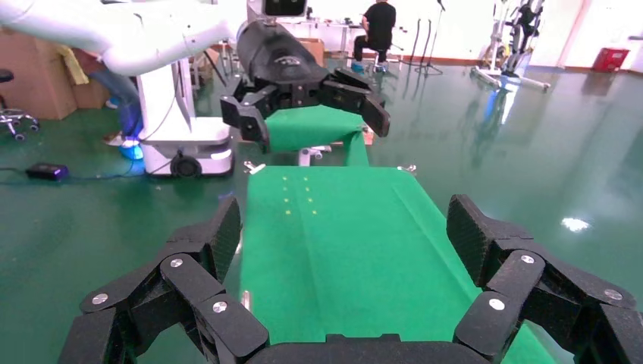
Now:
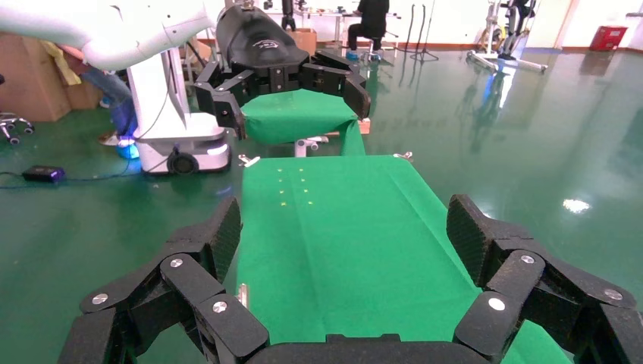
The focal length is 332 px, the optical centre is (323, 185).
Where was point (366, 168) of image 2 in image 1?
[370, 179]
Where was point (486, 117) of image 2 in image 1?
[488, 133]
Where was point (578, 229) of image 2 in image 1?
[578, 247]
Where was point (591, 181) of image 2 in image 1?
[591, 201]
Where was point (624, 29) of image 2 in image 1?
[626, 52]
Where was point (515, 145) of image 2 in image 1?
[516, 162]
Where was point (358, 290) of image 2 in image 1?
[359, 301]
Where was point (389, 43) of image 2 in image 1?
[394, 56]
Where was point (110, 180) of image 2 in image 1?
[113, 180]
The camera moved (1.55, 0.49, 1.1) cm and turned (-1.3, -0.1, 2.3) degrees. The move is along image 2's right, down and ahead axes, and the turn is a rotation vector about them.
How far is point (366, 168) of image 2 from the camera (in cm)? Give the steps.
Same point in image 1: (370, 179)
Lens distortion: small
With the camera's turn undone = (370, 179) rotated by (1.3, 0.1, -2.3) degrees = (370, 170)
Disparity in x = 370 - 366 = 4 px, too small to triangulate
Depth ≈ 115.1 cm
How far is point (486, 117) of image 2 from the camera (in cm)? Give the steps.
Same point in image 1: (488, 133)
Lens distortion: small
With the camera's turn undone = (488, 133) rotated by (1.3, 0.1, -2.3) degrees = (487, 119)
Disparity in y = 119 - 117 = 2 px, too small to triangulate
Depth ≈ 300.0 cm
